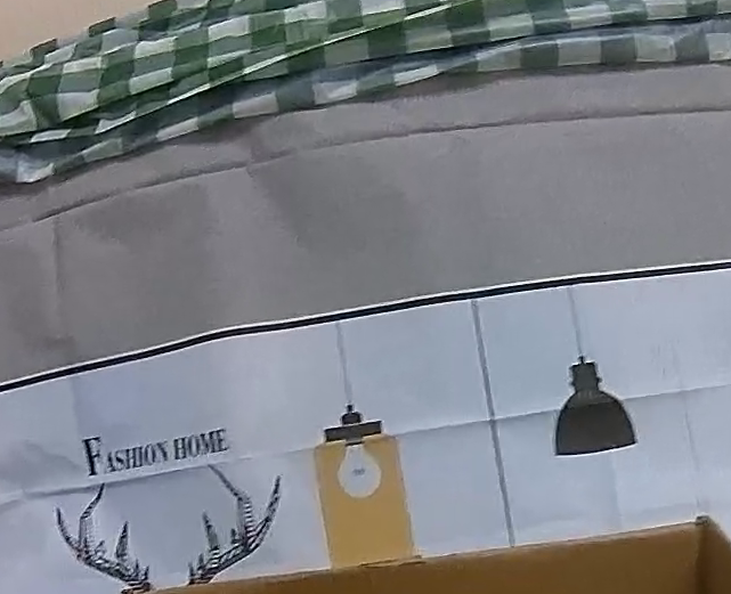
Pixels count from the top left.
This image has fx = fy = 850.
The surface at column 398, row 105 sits 24.8 inches from the camera.
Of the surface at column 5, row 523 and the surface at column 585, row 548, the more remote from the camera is the surface at column 5, row 523.
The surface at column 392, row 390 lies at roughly 23.6 inches from the camera.
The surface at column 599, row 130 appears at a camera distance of 24.3 inches.
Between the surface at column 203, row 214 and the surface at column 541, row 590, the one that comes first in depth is the surface at column 541, row 590.
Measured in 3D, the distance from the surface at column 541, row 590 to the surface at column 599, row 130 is 14.9 inches.
